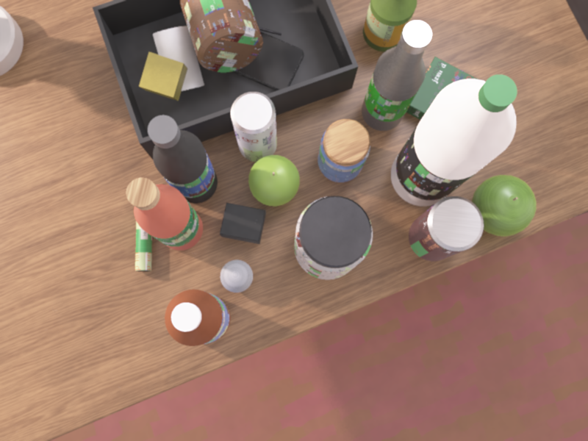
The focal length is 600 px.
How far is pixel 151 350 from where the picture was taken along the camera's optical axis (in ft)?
2.617

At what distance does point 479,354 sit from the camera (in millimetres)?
1449

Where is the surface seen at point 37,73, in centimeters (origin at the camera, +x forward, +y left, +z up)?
(86.1, 36.5, 21.0)

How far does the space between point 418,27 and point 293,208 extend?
0.303 m

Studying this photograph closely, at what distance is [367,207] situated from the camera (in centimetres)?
83.4

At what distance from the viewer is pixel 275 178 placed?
775mm

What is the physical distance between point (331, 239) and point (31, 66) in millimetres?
515

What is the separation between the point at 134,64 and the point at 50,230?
10.29 inches

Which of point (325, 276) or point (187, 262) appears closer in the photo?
point (325, 276)

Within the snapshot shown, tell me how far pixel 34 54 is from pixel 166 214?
0.392m

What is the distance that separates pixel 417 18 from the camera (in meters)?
0.883

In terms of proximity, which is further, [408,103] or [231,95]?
[231,95]

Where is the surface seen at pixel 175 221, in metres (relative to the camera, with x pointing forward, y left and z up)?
(0.674, 0.133, -0.001)

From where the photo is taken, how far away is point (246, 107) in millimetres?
716

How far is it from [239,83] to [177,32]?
113 mm

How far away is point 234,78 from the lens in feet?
2.823

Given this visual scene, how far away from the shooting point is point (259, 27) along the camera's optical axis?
2.807ft

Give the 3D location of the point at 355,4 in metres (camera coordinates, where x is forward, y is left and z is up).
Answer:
(0.886, -0.090, 0.318)

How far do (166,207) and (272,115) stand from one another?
0.171 m

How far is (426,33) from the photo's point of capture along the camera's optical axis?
2.070 feet
